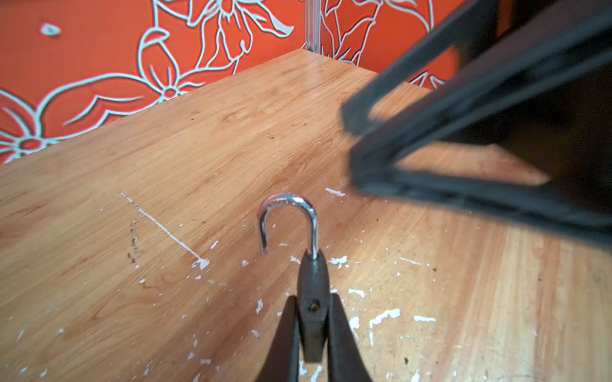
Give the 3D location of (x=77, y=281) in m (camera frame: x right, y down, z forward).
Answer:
(-0.234, 0.092, 0.215)

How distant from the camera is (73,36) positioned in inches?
13.42

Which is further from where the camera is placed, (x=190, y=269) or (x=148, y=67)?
(x=148, y=67)

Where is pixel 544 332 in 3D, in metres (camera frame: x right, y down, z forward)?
(0.204, 0.122, 0.187)

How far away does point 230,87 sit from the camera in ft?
1.615

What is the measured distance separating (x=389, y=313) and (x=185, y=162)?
0.329m

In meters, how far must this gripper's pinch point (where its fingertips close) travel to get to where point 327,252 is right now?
0.144

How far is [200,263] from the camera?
22.7 cm

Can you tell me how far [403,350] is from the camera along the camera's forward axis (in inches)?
7.07

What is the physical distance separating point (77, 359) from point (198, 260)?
0.105 metres

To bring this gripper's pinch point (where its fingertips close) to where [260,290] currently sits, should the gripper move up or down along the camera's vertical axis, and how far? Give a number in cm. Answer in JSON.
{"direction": "down", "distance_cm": 4.7}

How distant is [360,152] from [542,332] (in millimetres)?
258

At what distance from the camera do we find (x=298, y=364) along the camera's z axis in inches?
2.64

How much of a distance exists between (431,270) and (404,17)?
1.831 ft

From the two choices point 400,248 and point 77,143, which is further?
point 77,143

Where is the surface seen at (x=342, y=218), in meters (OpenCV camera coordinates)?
(0.039, 0.040, 0.265)

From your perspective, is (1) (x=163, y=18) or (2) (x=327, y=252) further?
(1) (x=163, y=18)

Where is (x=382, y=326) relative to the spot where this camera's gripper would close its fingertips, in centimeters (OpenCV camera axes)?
(6.5, 6.8, 9.7)

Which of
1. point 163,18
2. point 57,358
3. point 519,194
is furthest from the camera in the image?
point 163,18

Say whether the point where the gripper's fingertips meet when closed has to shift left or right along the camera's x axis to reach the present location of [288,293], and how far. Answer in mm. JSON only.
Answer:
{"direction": "left", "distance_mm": 21}

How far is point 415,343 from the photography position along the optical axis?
0.601 ft

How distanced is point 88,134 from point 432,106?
0.531m

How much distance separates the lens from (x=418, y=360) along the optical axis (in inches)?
6.91

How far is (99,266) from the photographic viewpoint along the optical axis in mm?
225

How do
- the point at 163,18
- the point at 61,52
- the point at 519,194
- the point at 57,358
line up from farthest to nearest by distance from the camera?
1. the point at 163,18
2. the point at 61,52
3. the point at 57,358
4. the point at 519,194

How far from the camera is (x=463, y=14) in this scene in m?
0.090

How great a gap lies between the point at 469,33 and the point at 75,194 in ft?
1.442
